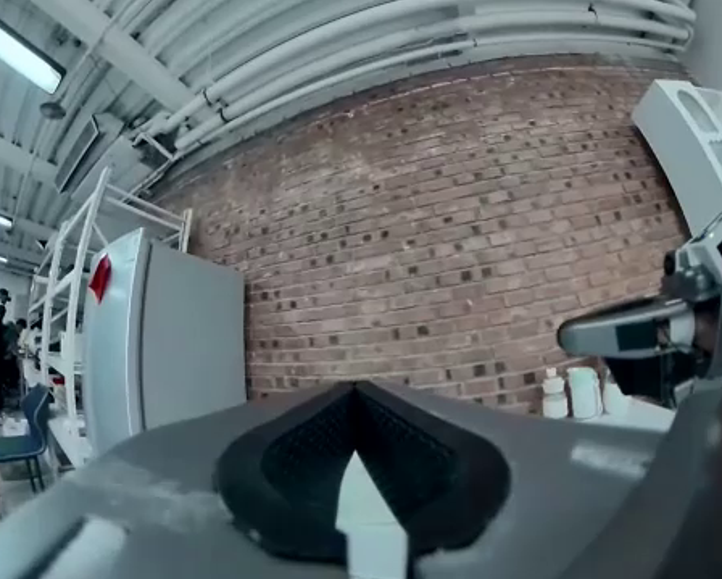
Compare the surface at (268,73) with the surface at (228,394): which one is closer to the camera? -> The surface at (228,394)
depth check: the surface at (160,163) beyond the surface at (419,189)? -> Yes
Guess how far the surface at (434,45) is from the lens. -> Approximately 886mm
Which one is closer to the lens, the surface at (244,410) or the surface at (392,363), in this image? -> The surface at (244,410)
